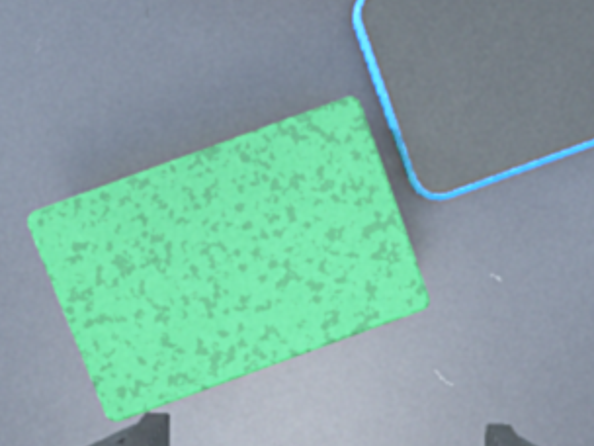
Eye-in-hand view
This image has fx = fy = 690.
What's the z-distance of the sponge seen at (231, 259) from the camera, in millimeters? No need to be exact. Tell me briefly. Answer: 210 mm from the camera.
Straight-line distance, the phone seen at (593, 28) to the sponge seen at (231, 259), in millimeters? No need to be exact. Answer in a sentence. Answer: I'd say 147 mm.
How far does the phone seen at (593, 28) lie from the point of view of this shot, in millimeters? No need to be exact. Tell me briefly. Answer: Depth: 233 mm.
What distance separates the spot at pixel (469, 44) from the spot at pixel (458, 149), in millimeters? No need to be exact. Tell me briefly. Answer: Estimated: 36 mm.
